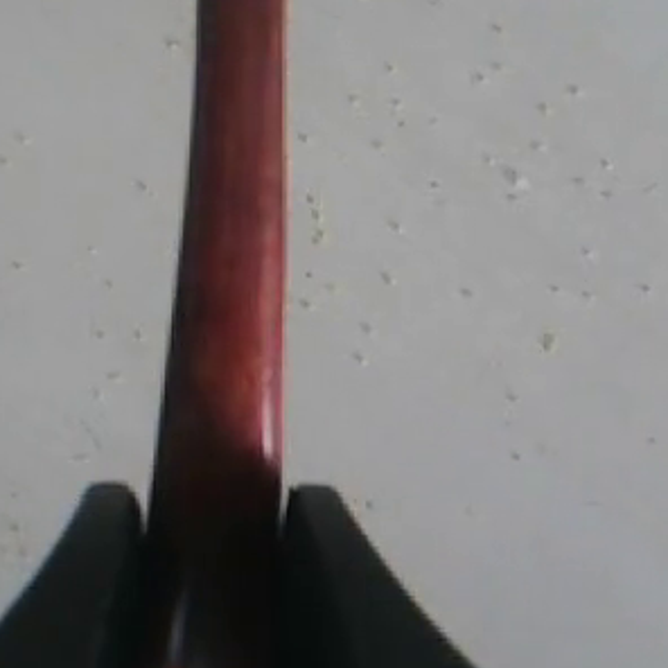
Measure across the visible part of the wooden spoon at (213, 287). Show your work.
True size ≈ 1.0 cm
Edges: (176, 286), (282, 291)
Size in pixels = sqrt((282 - 176)^2 + (291 - 286)^2) = 106 px
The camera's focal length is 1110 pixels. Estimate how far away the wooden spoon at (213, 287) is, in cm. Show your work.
Distance = focal length * true size / size in pixels = 1110 * 1.0 / 106 = 10.5 cm
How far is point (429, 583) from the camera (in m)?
0.289
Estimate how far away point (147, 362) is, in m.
0.284
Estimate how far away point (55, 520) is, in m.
0.287
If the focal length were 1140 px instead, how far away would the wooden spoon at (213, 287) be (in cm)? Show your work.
Distance = focal length * true size / size in pixels = 1140 * 1.0 / 106 = 10.8 cm
